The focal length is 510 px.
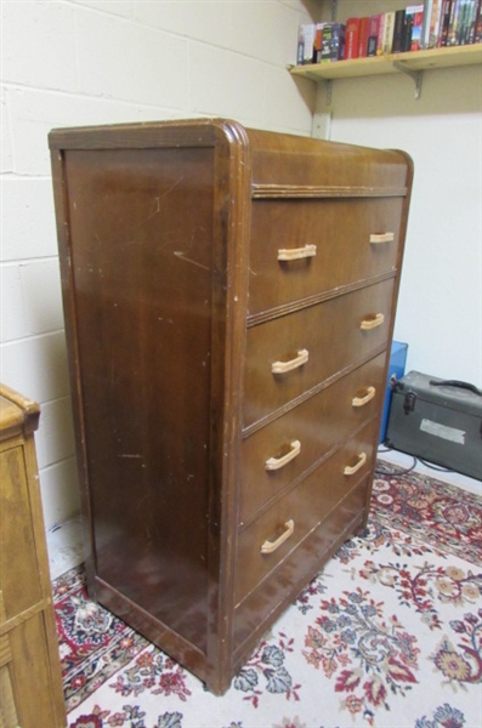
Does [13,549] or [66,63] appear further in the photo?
[66,63]

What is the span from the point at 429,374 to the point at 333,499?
1.07 meters

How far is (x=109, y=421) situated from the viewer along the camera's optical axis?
1.14 m

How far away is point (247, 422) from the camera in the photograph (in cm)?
98

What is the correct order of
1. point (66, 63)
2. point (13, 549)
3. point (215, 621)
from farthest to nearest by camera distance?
point (66, 63)
point (215, 621)
point (13, 549)

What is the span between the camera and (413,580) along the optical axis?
154 centimetres

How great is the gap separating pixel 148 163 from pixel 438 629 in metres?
1.36

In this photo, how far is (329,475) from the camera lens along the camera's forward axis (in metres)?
1.39

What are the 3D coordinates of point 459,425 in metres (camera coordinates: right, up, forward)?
(0.86, -0.24, 2.03)

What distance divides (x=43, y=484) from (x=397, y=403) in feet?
4.69

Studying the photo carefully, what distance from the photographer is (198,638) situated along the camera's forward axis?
115 centimetres

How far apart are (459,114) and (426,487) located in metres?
1.44

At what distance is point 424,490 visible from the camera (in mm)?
1965

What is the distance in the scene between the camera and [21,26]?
4.01 feet

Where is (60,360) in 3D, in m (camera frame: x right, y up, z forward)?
(-0.54, 0.01, 1.53)

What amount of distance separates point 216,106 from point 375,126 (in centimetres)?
78

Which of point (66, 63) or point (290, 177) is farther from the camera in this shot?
point (66, 63)

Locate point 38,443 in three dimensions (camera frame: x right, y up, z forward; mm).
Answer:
(-608, -239, 1539)

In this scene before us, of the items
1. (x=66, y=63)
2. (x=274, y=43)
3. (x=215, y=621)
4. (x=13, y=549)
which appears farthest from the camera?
(x=274, y=43)

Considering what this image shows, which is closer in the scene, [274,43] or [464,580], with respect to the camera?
[464,580]

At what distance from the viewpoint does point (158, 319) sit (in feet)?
3.16

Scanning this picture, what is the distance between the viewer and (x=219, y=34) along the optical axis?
5.70 feet

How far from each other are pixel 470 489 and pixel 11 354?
1702 millimetres
